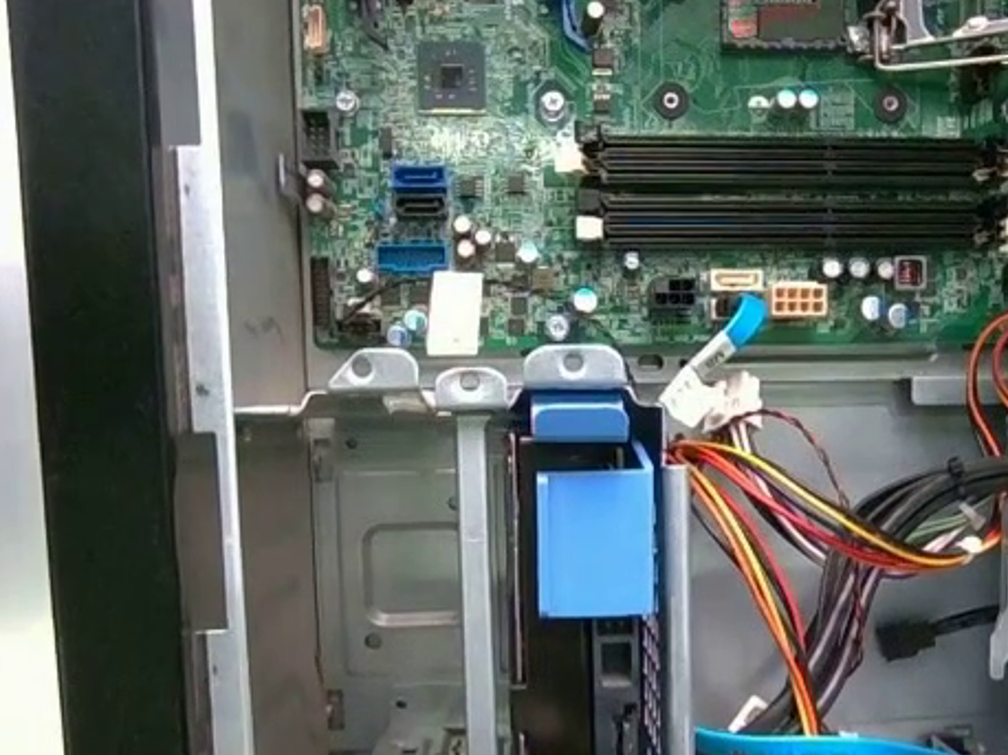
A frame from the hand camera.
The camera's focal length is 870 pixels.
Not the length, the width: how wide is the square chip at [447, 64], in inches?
approximately 0.8 in

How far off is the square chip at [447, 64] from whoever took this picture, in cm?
approximately 27.7 cm

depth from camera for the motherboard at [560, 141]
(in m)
approximately 0.282 m

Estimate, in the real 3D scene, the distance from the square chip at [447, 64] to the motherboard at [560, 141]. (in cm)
approximately 4.3 cm

